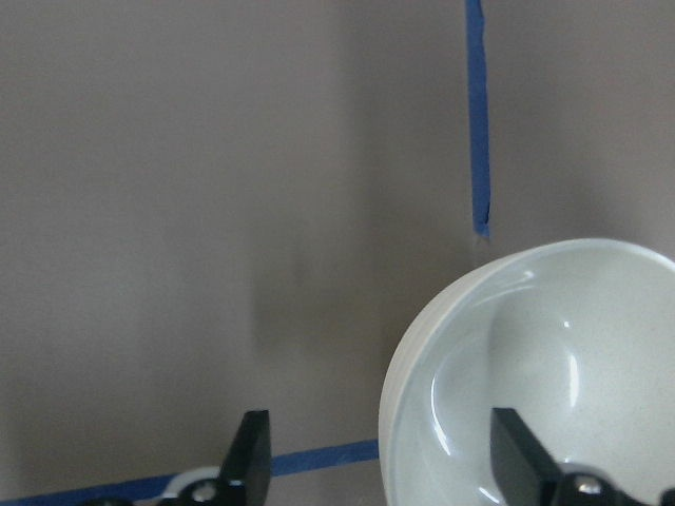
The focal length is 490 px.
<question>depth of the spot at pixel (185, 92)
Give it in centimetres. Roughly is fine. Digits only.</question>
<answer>21</answer>
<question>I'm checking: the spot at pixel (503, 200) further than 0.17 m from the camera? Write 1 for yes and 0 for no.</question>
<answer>1</answer>
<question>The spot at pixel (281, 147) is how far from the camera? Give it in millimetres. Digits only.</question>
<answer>215</answer>
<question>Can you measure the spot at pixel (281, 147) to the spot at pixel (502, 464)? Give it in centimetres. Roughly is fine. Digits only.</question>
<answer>15</answer>
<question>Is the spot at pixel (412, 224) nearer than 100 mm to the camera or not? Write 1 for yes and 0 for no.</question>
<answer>0</answer>
